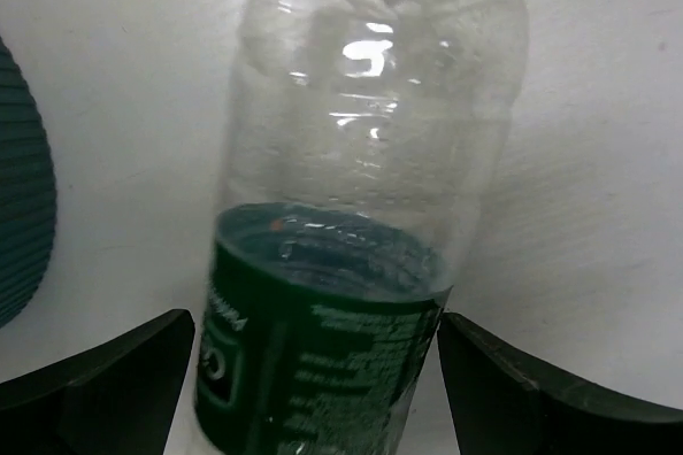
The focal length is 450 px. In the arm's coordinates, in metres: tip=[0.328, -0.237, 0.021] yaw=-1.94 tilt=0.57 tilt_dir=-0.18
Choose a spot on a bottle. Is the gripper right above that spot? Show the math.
Bottle: pixel (361, 129)
Spot straight below the gripper: (313, 321)
Error right in the picture ≈ 0.014 m
Error up in the picture ≈ 0.060 m
Picture right, in the arm's axes = (cos(yaw), sin(yaw)) = (cos(-1.94), sin(-1.94)) = (-0.361, -0.933)
Picture up, in the arm's axes = (-sin(yaw), cos(yaw)) = (0.933, -0.361)
Move = error right · picture right + error up · picture up = 0.014 · (-0.361, -0.933) + 0.060 · (0.933, -0.361) = (0.051, -0.035) m
Goal = tip + move = (0.328, -0.237) + (0.051, -0.035) = (0.379, -0.272) m
Length of the move = √(0.051² + (-0.035)²) = 0.062 m
Lined up (within 0.02 m)? 0.062 ≥ 0.02, so no
